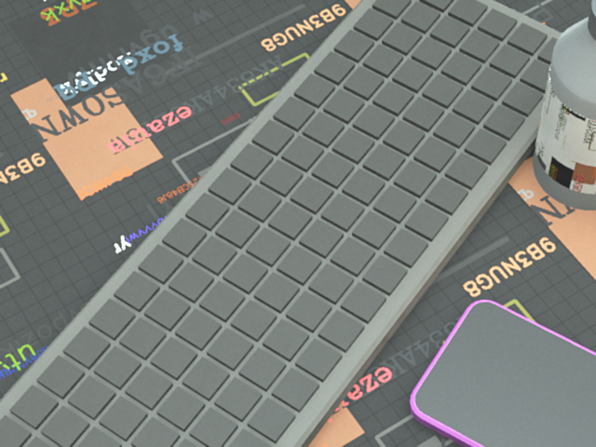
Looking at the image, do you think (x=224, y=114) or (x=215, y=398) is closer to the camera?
(x=215, y=398)

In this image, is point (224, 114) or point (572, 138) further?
point (224, 114)

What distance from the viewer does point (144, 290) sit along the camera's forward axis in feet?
2.251

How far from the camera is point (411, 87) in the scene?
2.469ft

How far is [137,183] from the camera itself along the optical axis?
0.743 m

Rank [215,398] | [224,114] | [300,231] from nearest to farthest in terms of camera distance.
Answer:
[215,398], [300,231], [224,114]

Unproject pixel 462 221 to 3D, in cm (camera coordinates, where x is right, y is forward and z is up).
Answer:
(8.3, 70.7, 0.1)

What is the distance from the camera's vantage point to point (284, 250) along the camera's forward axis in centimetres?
69.8

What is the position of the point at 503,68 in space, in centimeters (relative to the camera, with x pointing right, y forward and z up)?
(11.1, 75.8, 8.4)

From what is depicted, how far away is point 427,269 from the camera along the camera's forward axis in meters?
0.692

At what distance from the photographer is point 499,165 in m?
0.726

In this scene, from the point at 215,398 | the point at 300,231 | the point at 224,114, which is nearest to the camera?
the point at 215,398

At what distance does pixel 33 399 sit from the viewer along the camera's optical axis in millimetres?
655

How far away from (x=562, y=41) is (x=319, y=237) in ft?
0.496

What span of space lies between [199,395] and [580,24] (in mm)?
250

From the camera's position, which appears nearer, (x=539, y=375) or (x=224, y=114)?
(x=539, y=375)

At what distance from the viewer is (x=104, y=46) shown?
0.797 m

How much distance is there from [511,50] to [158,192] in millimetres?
206

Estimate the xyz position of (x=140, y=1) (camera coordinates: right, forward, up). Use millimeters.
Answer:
(-92, 816, 129)

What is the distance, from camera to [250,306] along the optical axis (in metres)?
0.679

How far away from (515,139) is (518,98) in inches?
1.00

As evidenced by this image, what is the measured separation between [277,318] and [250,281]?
23 millimetres

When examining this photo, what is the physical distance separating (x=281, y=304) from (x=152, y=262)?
0.227 feet
